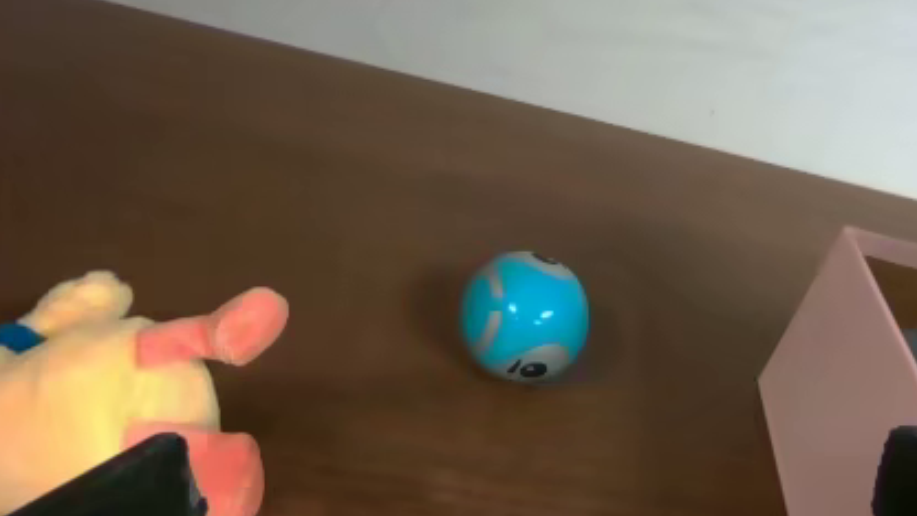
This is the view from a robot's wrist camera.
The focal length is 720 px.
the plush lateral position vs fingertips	Left: 13.3 cm.
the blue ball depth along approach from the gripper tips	19.4 cm.
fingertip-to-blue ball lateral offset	Left: 0.8 cm.
